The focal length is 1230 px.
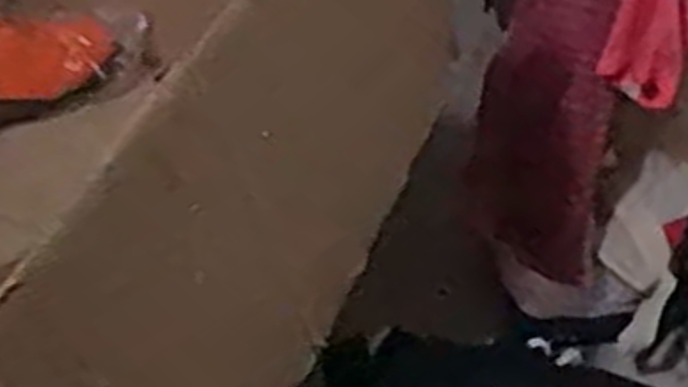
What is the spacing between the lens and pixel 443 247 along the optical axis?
5.645 ft

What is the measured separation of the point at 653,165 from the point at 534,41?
9.37 inches

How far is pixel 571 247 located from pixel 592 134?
0.773 feet

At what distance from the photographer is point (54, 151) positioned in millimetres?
1185

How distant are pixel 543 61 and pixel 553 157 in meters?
0.18

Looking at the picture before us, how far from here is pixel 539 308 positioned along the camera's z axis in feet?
5.74

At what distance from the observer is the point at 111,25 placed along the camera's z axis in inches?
47.49

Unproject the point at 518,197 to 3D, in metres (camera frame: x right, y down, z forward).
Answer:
(0.235, 0.006, 1.652)

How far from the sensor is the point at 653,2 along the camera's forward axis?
4.219 feet

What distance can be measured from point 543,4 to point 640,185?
28.6cm

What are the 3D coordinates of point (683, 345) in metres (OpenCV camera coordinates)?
(0.510, 0.228, 1.826)

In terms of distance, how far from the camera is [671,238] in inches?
67.24

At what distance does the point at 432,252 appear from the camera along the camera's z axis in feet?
5.65

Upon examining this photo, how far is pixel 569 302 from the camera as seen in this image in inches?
68.31

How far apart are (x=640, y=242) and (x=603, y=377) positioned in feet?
2.41

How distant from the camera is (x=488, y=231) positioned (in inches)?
66.43

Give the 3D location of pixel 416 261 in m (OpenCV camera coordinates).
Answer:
(0.103, 0.096, 1.727)
